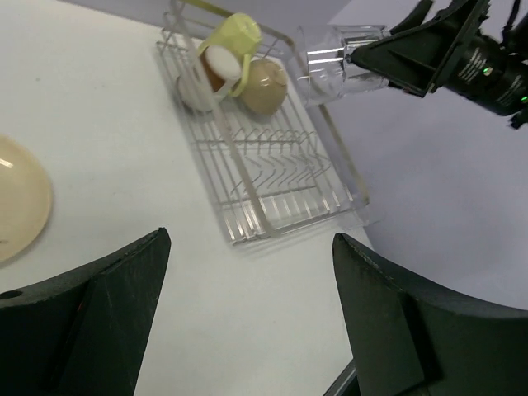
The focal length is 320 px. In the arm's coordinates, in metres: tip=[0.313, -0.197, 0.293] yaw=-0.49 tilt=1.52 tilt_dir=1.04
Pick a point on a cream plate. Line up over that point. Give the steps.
Cream plate: pixel (26, 197)
Going straight down, the gripper lands at: (78, 339)
Gap right in the picture ≈ -0.096 m
Gap up in the picture ≈ 0.125 m
Picture right, in the arm's axes = (cos(yaw), sin(yaw)) = (cos(-0.49), sin(-0.49)) = (0.882, -0.471)
Picture up, in the arm's axes = (-sin(yaw), cos(yaw)) = (0.471, 0.882)
Move = gap right × picture right + gap up × picture up = -0.096 × (0.882, -0.471) + 0.125 × (0.471, 0.882) = (-0.026, 0.155) m
Target = tip + move = (0.313, -0.197) + (-0.026, 0.155) = (0.287, -0.042) m
Length of the move = √((-0.026)² + 0.155²) = 0.157 m
Lined up to begin with (within 0.02 m)? 0.157 ≥ 0.02, so no
